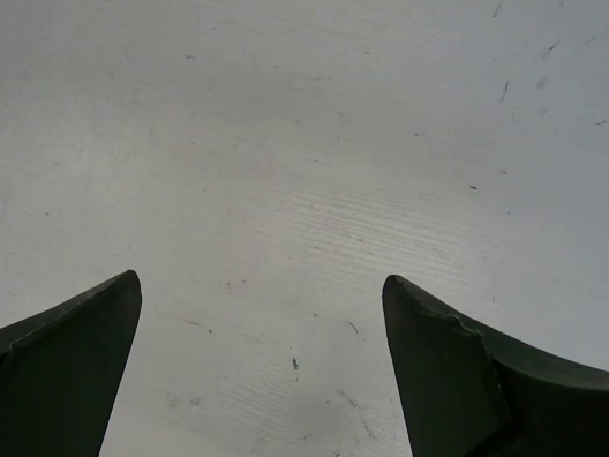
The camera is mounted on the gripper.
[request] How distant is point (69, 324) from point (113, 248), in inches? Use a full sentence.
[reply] The distance separating point (113, 248) and point (69, 324) is roughly 9.4 in.
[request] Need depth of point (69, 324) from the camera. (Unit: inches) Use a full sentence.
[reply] The range from the camera to point (69, 324) is 3.8 in.
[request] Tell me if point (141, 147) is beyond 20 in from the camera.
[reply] no
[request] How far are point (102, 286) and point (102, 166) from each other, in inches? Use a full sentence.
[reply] The straight-line distance between point (102, 286) and point (102, 166) is 9.2 in.
